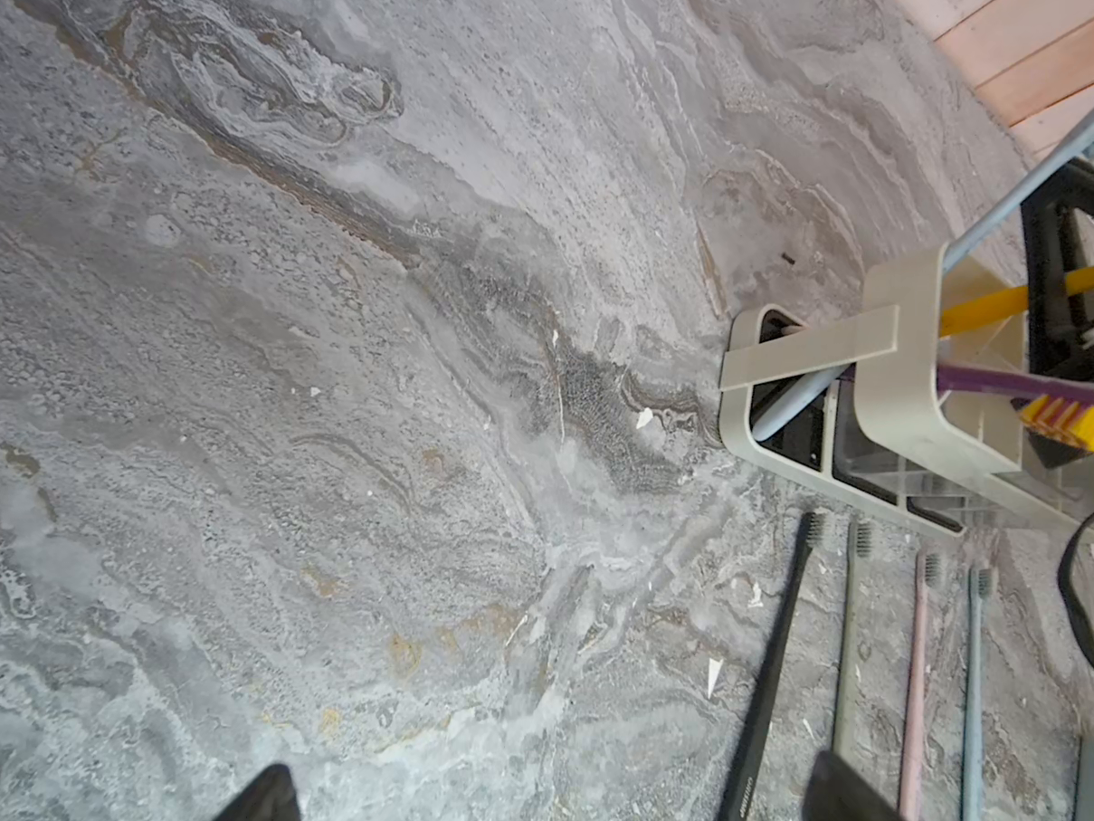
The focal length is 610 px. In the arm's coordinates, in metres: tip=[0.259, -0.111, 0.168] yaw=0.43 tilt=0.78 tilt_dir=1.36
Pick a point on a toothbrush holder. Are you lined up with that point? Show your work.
Toothbrush holder: pixel (807, 352)
Spot straight below the gripper: (338, 632)
Gap right in the picture ≈ 0.199 m
Gap up in the picture ≈ 0.112 m
Picture right, in the arm's axes = (cos(yaw), sin(yaw)) = (cos(0.43), sin(0.43)) = (0.909, 0.417)
Picture up, in the arm's axes = (-sin(yaw), cos(yaw)) = (-0.417, 0.909)
Move = gap right · picture right + gap up · picture up = 0.199 · (0.909, 0.417) + 0.112 · (-0.417, 0.909) = (0.134, 0.185) m
Goal = tip + move = (0.259, -0.111) + (0.134, 0.185) = (0.393, 0.074) m
Distance to move = √(0.134² + 0.185²) = 0.228 m
Lined up (within 0.02 m)? 0.228 ≥ 0.02, so no
